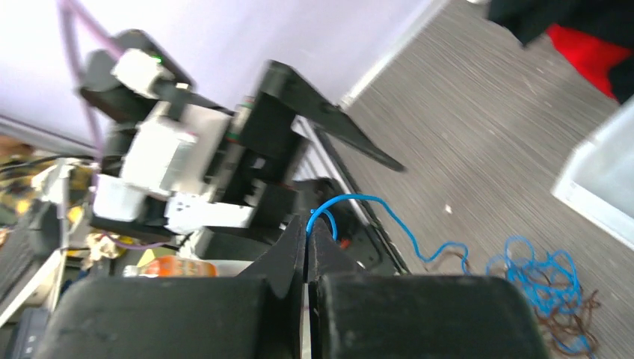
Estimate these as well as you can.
Roughly how much farther back than the spot at pixel x=354, y=128 is the spot at pixel x=487, y=265 (cm)? No need to be exact. Spell it out.

seventeen centimetres

Identify whichever of the spot at pixel x=153, y=37 and the spot at pixel x=474, y=140 lies farther from the camera.

the spot at pixel x=153, y=37

Need the farther of the spot at pixel x=530, y=90 and the spot at pixel x=404, y=96 from the camera.

the spot at pixel x=404, y=96

